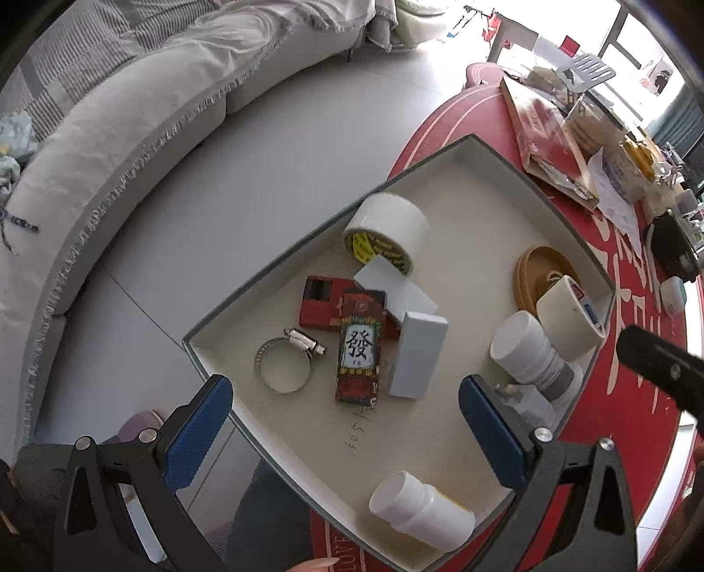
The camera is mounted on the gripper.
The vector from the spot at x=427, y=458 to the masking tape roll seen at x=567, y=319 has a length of 123 millimetres.
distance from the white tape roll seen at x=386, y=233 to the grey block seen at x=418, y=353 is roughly 67 millimetres
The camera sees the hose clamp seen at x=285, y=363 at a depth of 162 millimetres.
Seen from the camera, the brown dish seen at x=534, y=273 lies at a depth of 177 millimetres.
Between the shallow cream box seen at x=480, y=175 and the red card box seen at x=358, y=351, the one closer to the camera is the red card box.
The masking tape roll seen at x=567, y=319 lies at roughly 121 millimetres from the camera.
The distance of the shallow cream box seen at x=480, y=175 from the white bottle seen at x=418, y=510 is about 271 millimetres.
